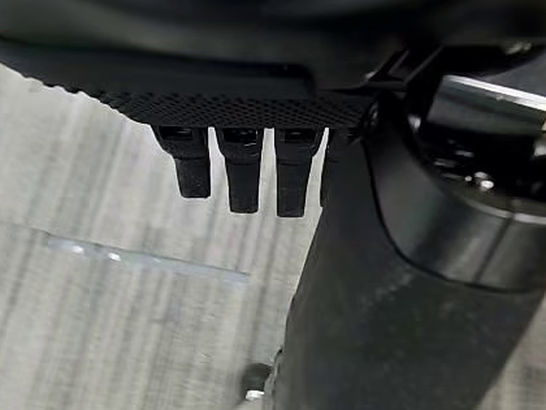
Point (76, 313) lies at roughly 542 millimetres from the camera.
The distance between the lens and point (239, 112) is 82 millimetres.
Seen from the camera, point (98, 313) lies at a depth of 544 millimetres.
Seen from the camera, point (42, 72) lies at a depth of 64 millimetres.
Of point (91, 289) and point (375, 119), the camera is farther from point (91, 289).
